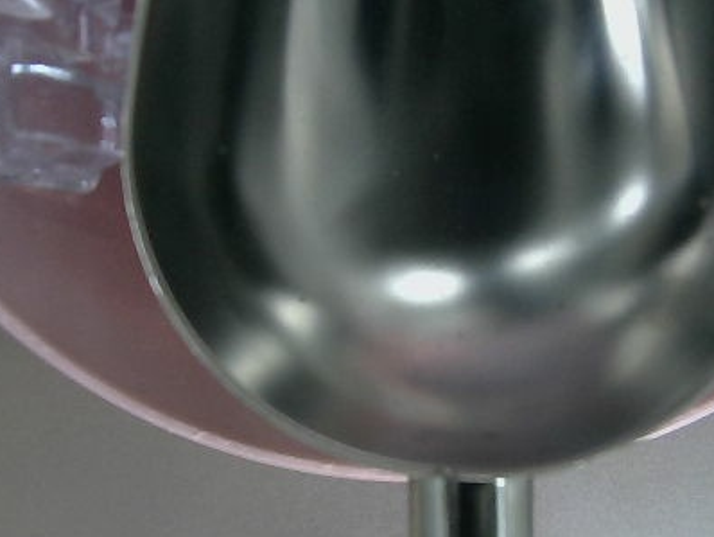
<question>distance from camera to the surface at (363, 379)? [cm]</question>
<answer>Depth: 13.0cm.</answer>
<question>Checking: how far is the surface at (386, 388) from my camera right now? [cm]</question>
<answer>12.9cm from the camera.</answer>
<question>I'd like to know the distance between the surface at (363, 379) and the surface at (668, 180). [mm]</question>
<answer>Looks like 60mm.</answer>
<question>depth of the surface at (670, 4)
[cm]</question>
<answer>I'd estimate 13.8cm.</answer>
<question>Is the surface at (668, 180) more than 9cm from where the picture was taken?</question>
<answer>Yep</answer>
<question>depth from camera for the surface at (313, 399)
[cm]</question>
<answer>Looks like 12.5cm.</answer>
